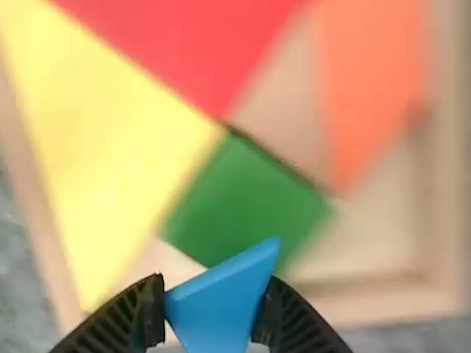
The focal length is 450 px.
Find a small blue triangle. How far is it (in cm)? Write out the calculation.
Location: (217, 327)
Edges: (166, 295), (252, 324)
Size in pixels = sqrt((252 - 166)^2 + (324 - 295)^2) = 91 px
Physical size: about 2.4 cm
Depth = focal length * physical size / size in pixels = 450 * 2.4 / 91 = 11.9 cm
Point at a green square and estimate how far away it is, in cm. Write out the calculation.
Location: (248, 195)
Edges: (194, 180), (298, 251)
Size in pixels = sqrt((298 - 194)^2 + (251 - 180)^2) = 126 px
Physical size: about 3.9 cm
Depth = focal length * physical size / size in pixels = 450 * 3.9 / 126 = 13.9 cm
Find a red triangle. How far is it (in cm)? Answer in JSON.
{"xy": [181, 29], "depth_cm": 11.9}
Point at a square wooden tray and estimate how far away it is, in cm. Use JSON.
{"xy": [391, 303], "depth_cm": 14.7}
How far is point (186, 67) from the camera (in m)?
0.122
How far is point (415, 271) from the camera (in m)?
0.143
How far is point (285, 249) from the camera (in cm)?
13.9
